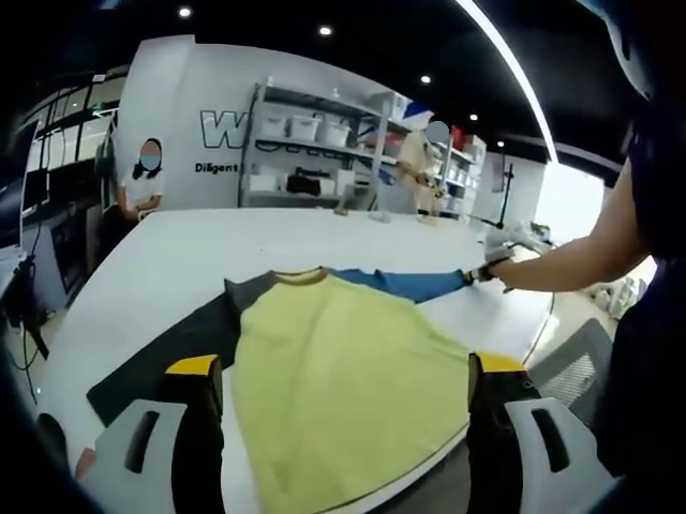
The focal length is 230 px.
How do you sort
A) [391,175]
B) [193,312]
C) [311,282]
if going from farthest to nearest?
[391,175], [311,282], [193,312]

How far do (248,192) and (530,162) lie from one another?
5990 millimetres

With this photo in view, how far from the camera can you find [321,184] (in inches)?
94.22

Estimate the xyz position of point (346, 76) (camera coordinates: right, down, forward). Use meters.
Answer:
(-0.022, -2.557, 2.483)

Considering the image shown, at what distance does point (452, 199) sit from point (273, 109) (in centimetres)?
357.4

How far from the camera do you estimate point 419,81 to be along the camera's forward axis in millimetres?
3016

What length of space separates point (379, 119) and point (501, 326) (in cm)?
282.9

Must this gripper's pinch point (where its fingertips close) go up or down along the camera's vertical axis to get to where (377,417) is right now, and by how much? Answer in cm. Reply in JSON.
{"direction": "down", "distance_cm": 12.7}

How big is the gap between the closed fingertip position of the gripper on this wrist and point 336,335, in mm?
207

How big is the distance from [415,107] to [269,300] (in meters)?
4.282

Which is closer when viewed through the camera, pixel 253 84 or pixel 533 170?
pixel 253 84

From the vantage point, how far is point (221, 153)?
2.113 metres

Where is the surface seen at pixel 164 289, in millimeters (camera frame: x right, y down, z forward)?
(-354, 63, 330)

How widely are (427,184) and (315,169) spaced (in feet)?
5.706

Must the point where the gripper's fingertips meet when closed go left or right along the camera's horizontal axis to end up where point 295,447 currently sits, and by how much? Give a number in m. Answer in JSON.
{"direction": "left", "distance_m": 0.048}

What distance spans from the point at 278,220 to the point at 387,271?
55.2cm

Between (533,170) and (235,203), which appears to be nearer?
(235,203)

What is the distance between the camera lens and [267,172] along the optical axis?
2133 millimetres

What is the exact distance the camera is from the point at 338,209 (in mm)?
1253

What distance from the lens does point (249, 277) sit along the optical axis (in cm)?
44.5

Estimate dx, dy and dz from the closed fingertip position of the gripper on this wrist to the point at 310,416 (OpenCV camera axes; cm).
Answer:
(-3.7, 11.8, 7.1)

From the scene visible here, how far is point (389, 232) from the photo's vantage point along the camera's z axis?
102.7 cm

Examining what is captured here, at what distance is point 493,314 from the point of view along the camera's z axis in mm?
449

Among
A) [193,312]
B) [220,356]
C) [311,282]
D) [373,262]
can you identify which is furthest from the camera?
[373,262]

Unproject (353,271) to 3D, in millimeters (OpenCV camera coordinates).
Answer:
(12, 35, 542)

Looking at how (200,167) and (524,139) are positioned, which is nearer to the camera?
(200,167)

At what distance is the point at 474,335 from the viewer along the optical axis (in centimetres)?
36.7
